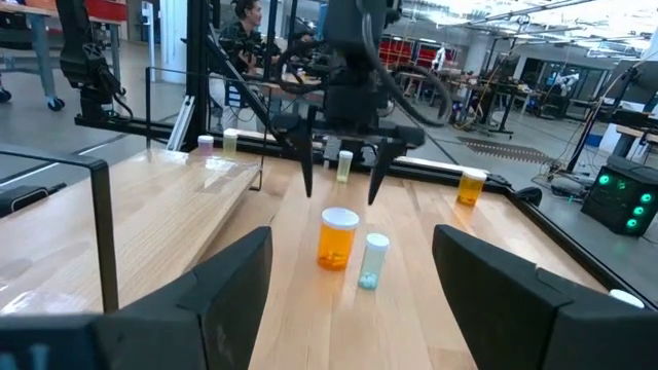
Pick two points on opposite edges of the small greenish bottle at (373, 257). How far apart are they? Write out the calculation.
True size ≈ 6.8 cm
Opposite edges: (367, 289), (379, 234)
Apparent size = √((379 - 367)² + (289 - 234)²) = 56 px
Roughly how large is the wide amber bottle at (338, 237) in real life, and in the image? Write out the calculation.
True size ≈ 7.7 cm
Opposite edges: (335, 270), (341, 207)
Apparent size = √((341 - 335)² + (270 - 207)²) = 63 px
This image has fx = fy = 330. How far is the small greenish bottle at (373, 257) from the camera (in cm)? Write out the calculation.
Distance from the camera = focal length · true size / apparent size = 330 · 6.8 / 56 = 40.1 cm
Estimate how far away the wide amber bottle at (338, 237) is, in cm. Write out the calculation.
Distance from the camera = focal length · true size / apparent size = 330 · 7.7 / 63 = 40.3 cm
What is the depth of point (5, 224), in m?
0.32
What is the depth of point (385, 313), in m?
0.35
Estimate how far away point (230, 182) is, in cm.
49.3
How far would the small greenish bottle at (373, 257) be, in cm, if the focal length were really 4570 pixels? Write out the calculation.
Distance from the camera = focal length · true size / apparent size = 4570 · 6.8 / 56 = 554.9 cm
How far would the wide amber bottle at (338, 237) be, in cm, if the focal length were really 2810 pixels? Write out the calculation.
Distance from the camera = focal length · true size / apparent size = 2810 · 7.7 / 63 = 343.4 cm
